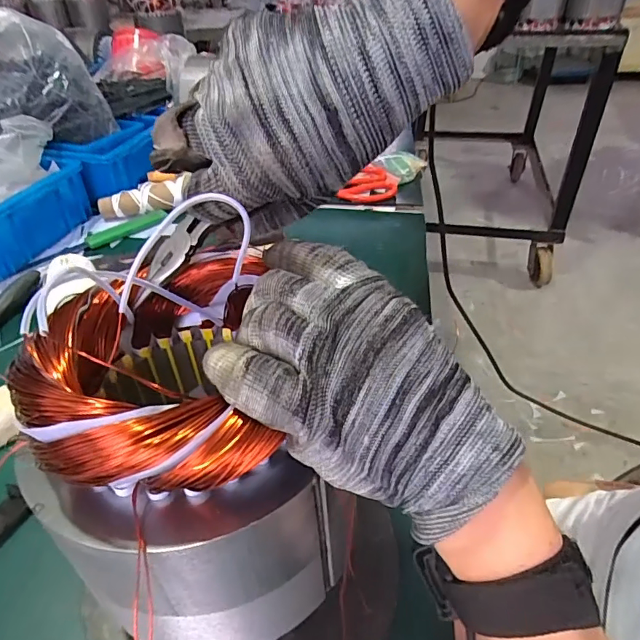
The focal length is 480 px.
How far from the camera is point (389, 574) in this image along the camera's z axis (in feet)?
0.954

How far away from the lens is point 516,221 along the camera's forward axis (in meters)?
2.135

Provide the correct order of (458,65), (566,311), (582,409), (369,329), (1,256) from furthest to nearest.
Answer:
(566,311) > (582,409) > (1,256) > (458,65) > (369,329)

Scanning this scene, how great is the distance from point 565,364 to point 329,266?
141.4 centimetres

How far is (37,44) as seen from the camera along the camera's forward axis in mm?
651

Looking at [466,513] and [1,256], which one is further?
[1,256]

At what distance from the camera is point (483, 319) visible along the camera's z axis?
62.15 inches

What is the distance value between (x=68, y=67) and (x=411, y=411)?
73.3cm

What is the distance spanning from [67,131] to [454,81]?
2.141ft

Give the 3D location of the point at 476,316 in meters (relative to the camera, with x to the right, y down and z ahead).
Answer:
(0.512, -0.008, 1.595)

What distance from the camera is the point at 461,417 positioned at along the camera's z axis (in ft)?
0.631

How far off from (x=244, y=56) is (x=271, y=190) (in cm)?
5.3

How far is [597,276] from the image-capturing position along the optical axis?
182.9 centimetres

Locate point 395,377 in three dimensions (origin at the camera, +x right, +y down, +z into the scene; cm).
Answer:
(2.9, 2.2, 18.2)

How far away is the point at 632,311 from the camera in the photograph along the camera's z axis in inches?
65.68

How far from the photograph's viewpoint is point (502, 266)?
1878mm

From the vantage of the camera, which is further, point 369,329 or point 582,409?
point 582,409

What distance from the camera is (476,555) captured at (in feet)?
0.633

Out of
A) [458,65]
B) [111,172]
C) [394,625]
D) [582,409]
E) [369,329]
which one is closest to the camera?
[369,329]

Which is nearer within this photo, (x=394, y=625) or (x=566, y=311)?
(x=394, y=625)

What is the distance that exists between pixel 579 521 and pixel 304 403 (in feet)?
1.390

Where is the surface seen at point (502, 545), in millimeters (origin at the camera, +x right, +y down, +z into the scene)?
(73, 91, 192)

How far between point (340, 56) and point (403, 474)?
169 mm
